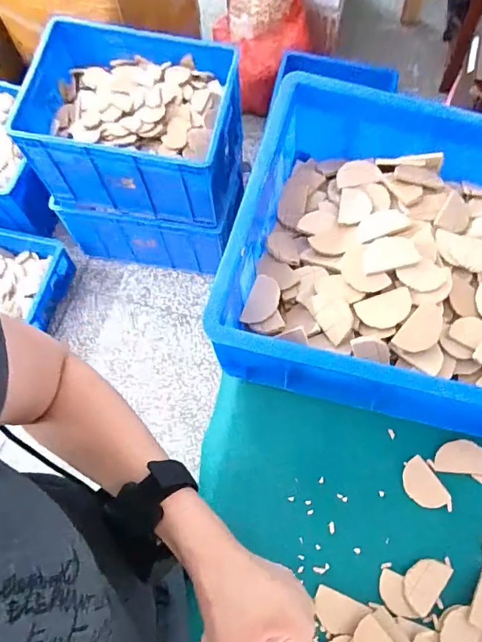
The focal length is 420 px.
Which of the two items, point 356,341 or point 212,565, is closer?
point 212,565

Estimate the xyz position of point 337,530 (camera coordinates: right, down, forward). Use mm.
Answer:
(122, 266, 467)

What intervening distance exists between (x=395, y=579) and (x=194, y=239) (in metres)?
1.212

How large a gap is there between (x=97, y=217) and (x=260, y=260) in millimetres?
982

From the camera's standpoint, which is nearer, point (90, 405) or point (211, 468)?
point (90, 405)

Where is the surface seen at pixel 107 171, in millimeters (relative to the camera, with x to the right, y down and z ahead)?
(-338, -352, 1332)

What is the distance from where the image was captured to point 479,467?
476 millimetres

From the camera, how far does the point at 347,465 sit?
50.6 centimetres

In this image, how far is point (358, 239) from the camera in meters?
0.592

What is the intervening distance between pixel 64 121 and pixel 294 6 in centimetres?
97.6

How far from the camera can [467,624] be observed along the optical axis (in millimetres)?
389

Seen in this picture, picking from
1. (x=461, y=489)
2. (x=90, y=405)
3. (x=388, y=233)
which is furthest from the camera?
(x=388, y=233)

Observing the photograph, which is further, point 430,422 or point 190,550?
point 430,422

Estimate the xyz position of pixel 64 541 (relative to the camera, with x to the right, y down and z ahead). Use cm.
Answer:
(-8.7, 11.3, 20.0)

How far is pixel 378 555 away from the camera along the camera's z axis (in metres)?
0.447

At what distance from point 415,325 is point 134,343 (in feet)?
3.641

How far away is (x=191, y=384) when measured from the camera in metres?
1.401

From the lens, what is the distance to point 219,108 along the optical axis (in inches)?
53.57

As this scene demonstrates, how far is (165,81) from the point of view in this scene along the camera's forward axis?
1.434 metres

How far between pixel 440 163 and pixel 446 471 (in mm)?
453

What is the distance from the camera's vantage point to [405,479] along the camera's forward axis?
1.595 feet

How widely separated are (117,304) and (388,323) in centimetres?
117.5

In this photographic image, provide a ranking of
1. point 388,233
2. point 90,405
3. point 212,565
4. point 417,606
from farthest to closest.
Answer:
point 388,233 > point 417,606 > point 90,405 > point 212,565
